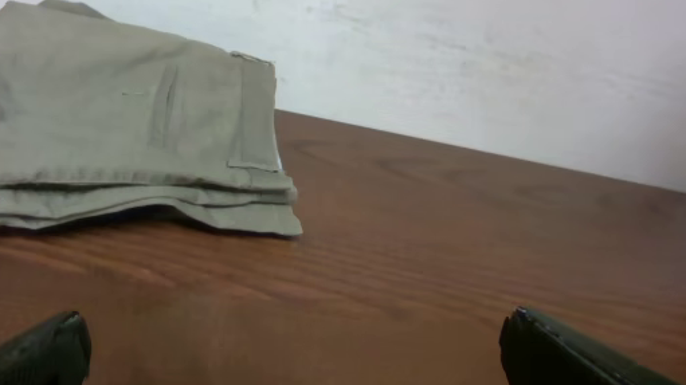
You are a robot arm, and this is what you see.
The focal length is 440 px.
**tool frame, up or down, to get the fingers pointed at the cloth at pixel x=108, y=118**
Move the gripper down.

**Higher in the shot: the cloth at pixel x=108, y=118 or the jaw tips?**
In the shot, the cloth at pixel x=108, y=118 appears higher than the jaw tips.

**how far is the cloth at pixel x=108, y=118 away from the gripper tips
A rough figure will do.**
The cloth at pixel x=108, y=118 is 31 cm away.

